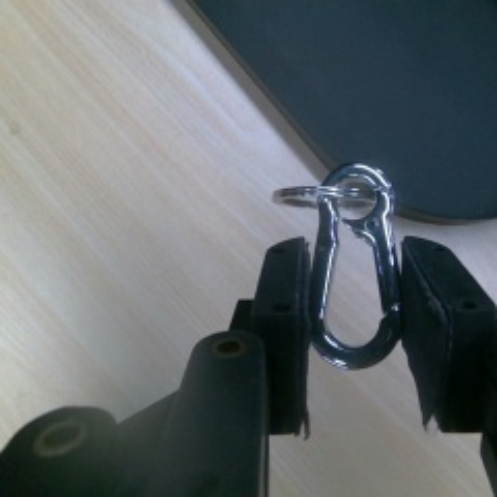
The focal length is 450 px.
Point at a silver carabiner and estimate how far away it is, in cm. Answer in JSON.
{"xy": [348, 357], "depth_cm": 9.8}
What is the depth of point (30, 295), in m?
0.210
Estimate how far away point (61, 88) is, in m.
0.216
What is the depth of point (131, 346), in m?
0.207
